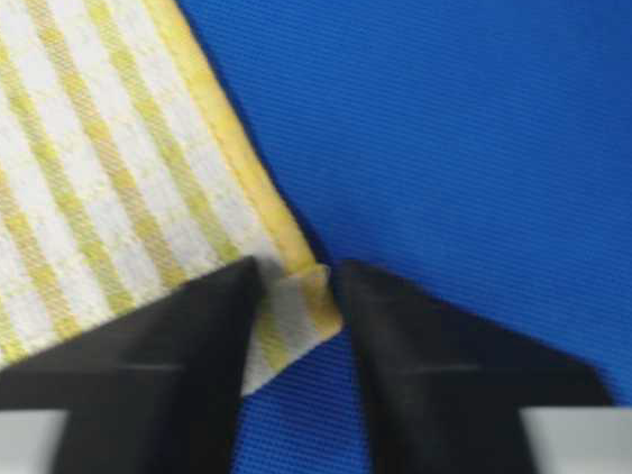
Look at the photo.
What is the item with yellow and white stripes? A striped cloth
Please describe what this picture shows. The picture shows the dark, blurred jaws of a gripper at the corner of a yellow and white striped cloth on a blue surface.
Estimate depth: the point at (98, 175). 172 millimeters
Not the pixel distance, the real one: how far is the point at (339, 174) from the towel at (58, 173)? 66 millimeters
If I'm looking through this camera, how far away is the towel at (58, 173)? 172 millimeters
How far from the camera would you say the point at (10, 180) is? 171 millimeters
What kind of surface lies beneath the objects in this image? The surface is plain blue and appears to be covered in fabric.
